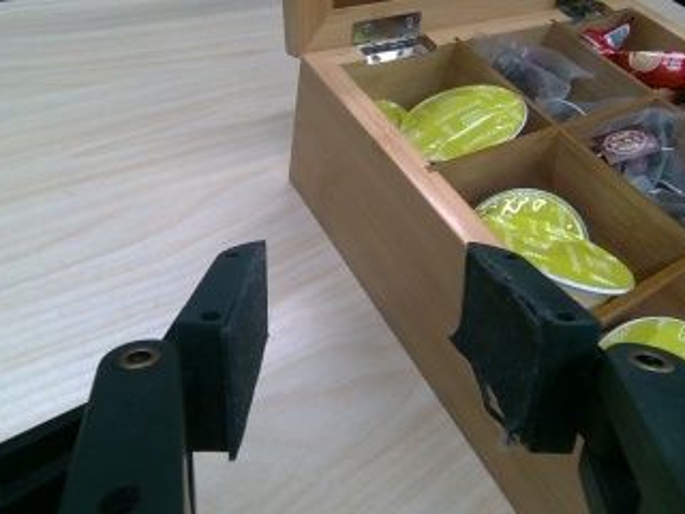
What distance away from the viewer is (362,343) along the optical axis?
0.203 meters

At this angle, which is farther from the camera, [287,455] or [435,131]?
[435,131]

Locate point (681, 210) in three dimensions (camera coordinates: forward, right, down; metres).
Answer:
(0.175, 0.126, -0.017)

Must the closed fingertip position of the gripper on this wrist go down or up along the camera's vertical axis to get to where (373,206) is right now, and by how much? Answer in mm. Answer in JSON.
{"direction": "up", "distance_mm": 27}

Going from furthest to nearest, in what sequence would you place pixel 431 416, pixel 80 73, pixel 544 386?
pixel 80 73
pixel 431 416
pixel 544 386

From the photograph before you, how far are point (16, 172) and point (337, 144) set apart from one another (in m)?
0.168

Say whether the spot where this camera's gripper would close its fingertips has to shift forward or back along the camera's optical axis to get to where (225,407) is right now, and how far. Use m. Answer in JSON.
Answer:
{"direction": "back", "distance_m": 0.035}

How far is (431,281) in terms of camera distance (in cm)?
17.0

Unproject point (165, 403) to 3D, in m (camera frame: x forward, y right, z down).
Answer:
(0.061, -0.024, 0.020)

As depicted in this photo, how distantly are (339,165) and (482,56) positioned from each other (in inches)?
3.70

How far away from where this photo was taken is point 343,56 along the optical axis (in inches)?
7.88

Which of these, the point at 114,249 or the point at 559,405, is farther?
the point at 114,249

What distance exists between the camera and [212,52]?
317 millimetres

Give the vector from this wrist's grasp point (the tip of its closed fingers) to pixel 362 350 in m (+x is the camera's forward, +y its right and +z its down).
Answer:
(0.088, 0.002, 0.034)

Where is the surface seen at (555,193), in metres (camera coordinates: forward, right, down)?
(0.202, 0.091, -0.027)

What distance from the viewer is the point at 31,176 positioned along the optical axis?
22.8 cm

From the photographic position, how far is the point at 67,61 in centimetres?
28.9

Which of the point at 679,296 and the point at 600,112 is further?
the point at 600,112

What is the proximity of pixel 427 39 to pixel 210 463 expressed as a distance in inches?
8.13

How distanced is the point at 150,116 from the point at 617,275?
0.250 metres

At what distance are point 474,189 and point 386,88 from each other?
0.228ft

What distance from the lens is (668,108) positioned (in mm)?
216

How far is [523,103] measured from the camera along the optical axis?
0.196 m

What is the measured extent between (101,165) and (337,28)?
0.141m

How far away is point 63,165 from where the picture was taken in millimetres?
236

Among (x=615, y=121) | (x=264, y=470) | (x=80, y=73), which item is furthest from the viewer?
(x=80, y=73)

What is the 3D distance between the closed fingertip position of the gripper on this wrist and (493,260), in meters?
0.039
